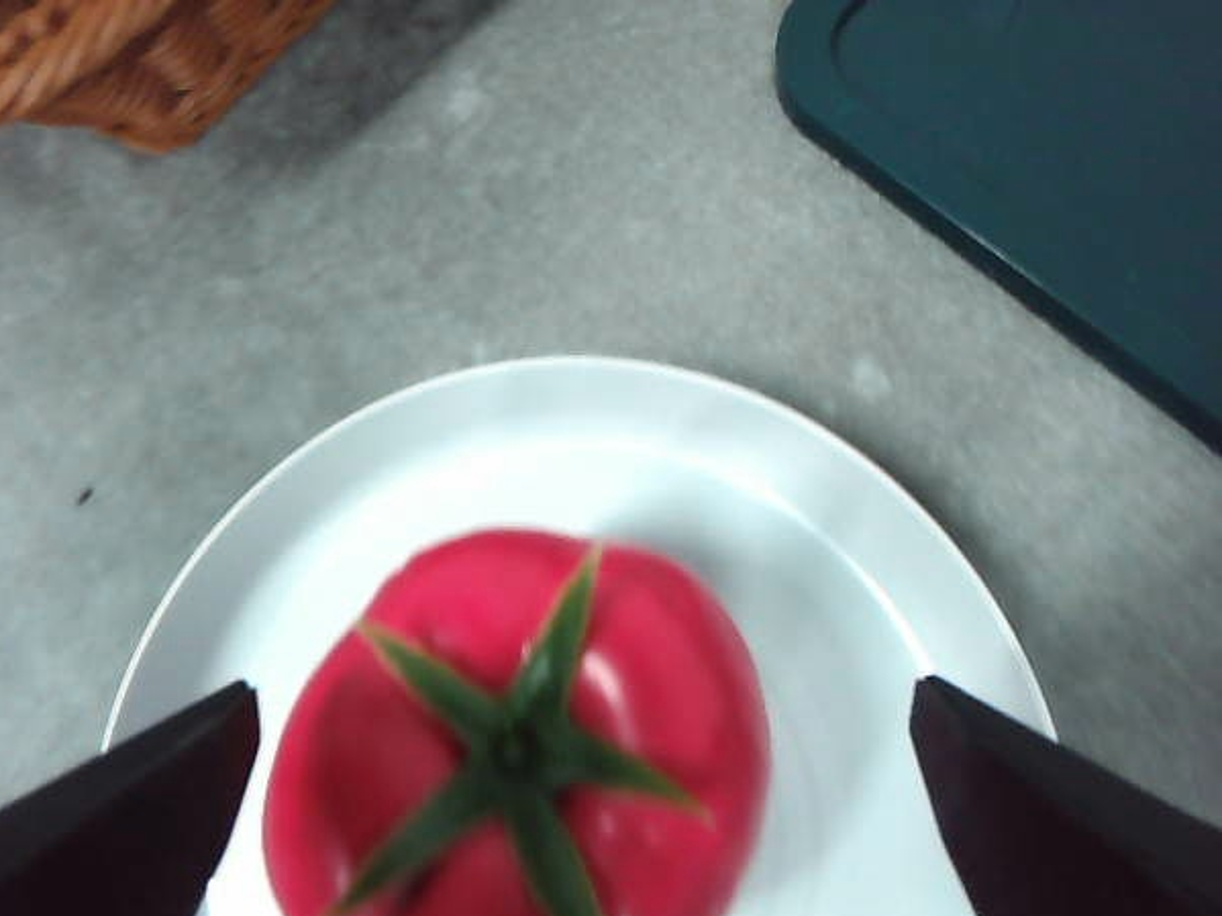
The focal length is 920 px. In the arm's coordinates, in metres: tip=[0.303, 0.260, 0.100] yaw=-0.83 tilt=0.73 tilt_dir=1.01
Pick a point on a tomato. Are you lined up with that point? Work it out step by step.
Tomato: pixel (521, 768)
Spot straight below the gripper: (608, 715)
Gap right in the image ≈ -0.012 m
Gap up in the image ≈ -0.007 m
Image right, in the arm's axes = (cos(yaw), sin(yaw)) = (cos(-0.83), sin(-0.83)) = (0.675, -0.738)
Image up, in the arm's axes = (-sin(yaw), cos(yaw)) = (0.738, 0.675)
Move = gap right × image right + gap up × image up = -0.012 × (0.675, -0.738) + (-0.007) × (0.738, 0.675) = (-0.013, 0.004) m
Target = tip + move = (0.303, 0.260) + (-0.013, 0.004) = (0.290, 0.264) m
Length of the move = √((-0.013)² + 0.004²) = 0.014 m
Lined up (within 0.02 m)? 0.014 < 0.02, so yes
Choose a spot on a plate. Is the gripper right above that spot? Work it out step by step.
Plate: pixel (796, 529)
Spot straight below the gripper: (608, 715)
Gap right in the image ≈ 0.029 m
Gap up in the image ≈ 0.042 m
Image right, in the arm's axes = (cos(yaw), sin(yaw)) = (cos(-0.83), sin(-0.83)) = (0.675, -0.738)
Image up, in the arm's axes = (-sin(yaw), cos(yaw)) = (0.738, 0.675)
Move = gap right × image right + gap up × image up = 0.029 × (0.675, -0.738) + 0.042 × (0.738, 0.675) = (0.051, 0.007) m
Target = tip + move = (0.303, 0.260) + (0.051, 0.007) = (0.354, 0.267) m
Length of the move = √(0.051² + 0.007²) = 0.051 m
Lined up (within 0.02 m)? 0.051 ≥ 0.02, so no
